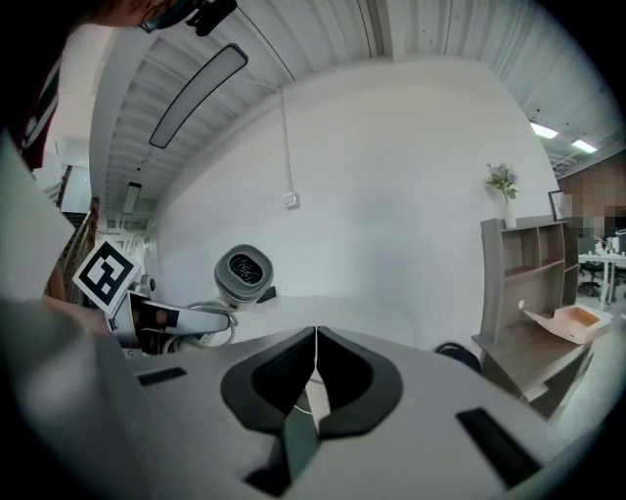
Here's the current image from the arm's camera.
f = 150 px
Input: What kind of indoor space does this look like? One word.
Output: Office
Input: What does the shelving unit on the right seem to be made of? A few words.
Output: Wood or wood-effect board
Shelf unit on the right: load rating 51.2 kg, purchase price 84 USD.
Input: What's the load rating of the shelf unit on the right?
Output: The shelf unit's load rating is 51.2 kg.
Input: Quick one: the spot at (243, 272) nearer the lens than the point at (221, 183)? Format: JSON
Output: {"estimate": true}
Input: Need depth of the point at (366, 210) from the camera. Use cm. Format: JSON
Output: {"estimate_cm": 70.6}
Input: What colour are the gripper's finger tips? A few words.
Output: Black
